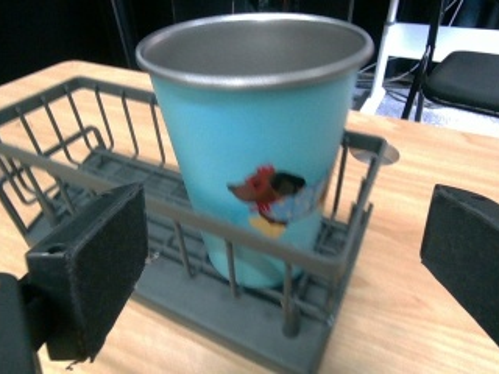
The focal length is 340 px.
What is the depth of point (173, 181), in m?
0.26
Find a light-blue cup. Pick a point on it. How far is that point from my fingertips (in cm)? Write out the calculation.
Where the fingertips would meet: at (277, 206), depth ≈ 11.2 cm
Light-blue cup: at (240, 153), depth ≈ 11.5 cm
Forward = object depth − fingertip depth = 11.5 − 11.2 = 0.3 cm
Right of the fingertips ≈ -1.2 cm
Down from the fingertips ≈ -1.8 cm
Straight-line distance = √(forward² + right² + down²) = √(0.3² + (-1.2)² + (-1.8)²) = 2.2 cm
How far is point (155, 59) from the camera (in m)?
0.13
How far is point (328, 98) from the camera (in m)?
0.11
